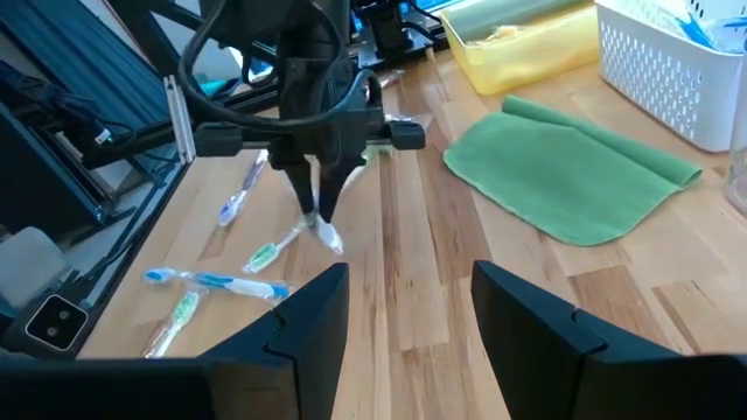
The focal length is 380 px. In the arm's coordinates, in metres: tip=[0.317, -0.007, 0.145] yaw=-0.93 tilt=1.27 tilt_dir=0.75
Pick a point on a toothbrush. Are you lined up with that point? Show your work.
Toothbrush: pixel (231, 208)
Going straight down, the gripper lands: below the image
Gap right in the image ≈ -0.247 m
Gap up in the image ≈ 0.281 m
Image right, in the arm's axes = (cos(yaw), sin(yaw)) = (cos(-0.93), sin(-0.93)) = (0.598, -0.802)
Image up, in the arm's axes = (-sin(yaw), cos(yaw)) = (0.802, 0.598)
Move = gap right × image right + gap up × image up = -0.247 × (0.598, -0.802) + 0.281 × (0.802, 0.598) = (0.078, 0.366) m
Goal = tip + move = (0.317, -0.007) + (0.078, 0.366) = (0.395, 0.359) m
Distance to move = √(0.078² + 0.366²) = 0.374 m
Lined up (within 0.02 m)? 0.374 ≥ 0.02, so no
